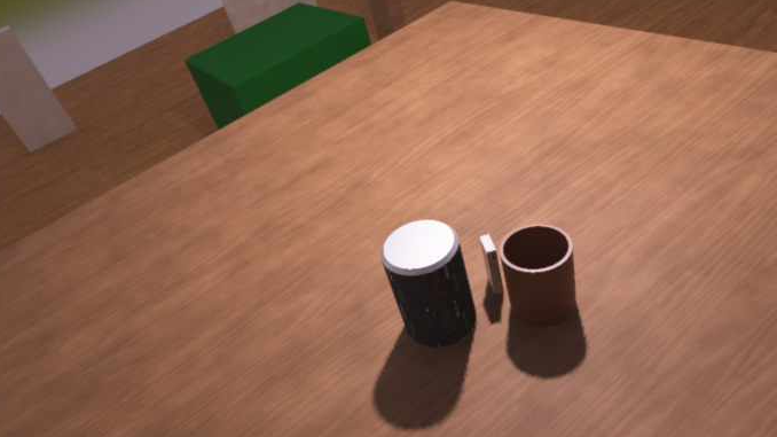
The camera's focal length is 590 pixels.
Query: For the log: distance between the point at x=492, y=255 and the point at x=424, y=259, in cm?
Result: approximately 9.4cm
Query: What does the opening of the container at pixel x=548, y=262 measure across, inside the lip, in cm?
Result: approximately 5.9cm
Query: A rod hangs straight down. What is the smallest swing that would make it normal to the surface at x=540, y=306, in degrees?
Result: approximately 89°
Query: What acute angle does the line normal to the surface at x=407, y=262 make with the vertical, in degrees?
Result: approximately 1°
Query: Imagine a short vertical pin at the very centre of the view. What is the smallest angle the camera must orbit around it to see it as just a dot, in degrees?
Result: approximately 53°
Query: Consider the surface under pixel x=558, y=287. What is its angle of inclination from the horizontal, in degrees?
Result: approximately 89°
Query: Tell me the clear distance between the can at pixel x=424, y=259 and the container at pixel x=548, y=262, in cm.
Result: approximately 3.4cm
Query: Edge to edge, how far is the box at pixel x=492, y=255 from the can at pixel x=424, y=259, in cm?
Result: approximately 2.7cm
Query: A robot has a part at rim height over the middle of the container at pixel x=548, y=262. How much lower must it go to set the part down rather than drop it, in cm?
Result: approximately 7.4cm
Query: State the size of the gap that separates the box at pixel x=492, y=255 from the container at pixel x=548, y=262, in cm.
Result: approximately 0.9cm
